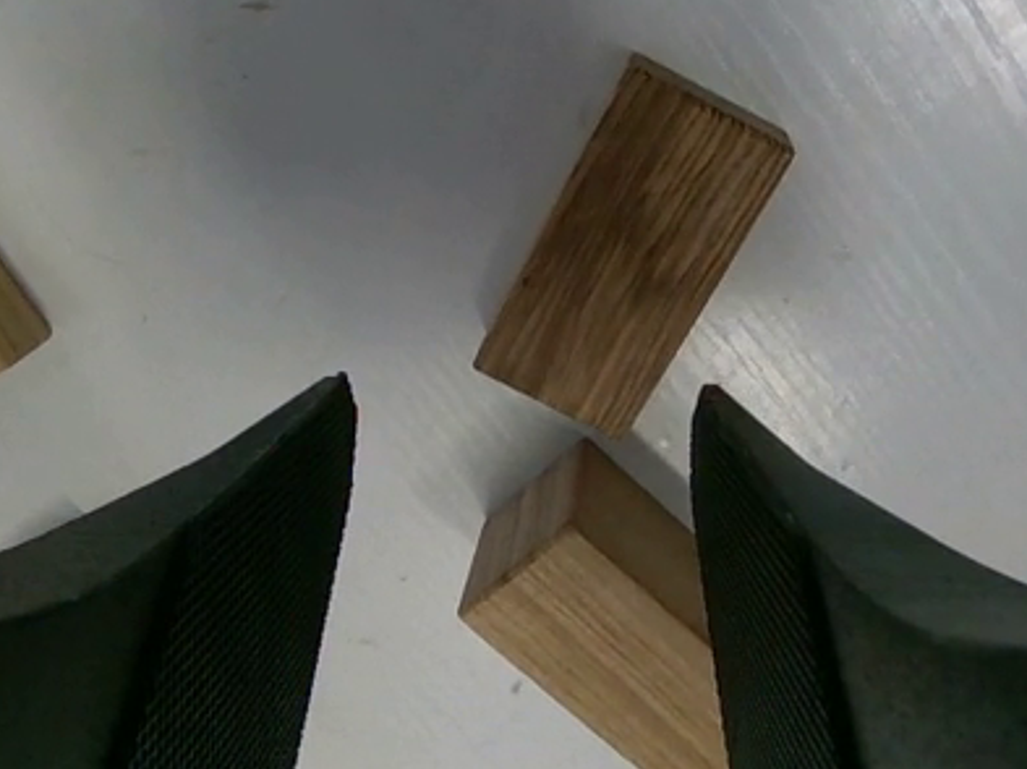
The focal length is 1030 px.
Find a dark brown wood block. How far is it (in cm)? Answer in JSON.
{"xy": [670, 187], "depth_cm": 16.3}
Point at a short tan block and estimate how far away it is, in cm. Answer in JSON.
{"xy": [581, 589], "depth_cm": 17.4}
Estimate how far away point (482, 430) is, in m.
0.20
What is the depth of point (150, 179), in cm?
18.6
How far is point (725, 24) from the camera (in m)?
0.17
